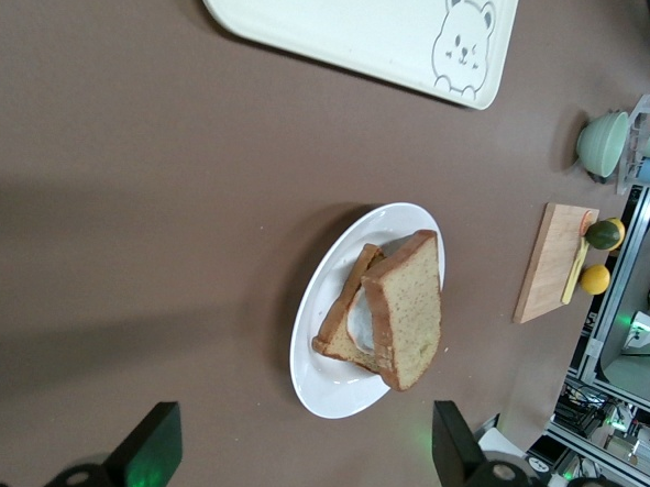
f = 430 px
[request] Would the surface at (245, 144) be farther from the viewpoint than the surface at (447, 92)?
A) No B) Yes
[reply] A) No
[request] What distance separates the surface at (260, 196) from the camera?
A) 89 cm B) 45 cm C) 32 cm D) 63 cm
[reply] C) 32 cm
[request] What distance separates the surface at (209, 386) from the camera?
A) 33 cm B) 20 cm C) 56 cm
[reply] A) 33 cm
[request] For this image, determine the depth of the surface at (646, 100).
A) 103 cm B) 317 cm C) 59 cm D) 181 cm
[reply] A) 103 cm
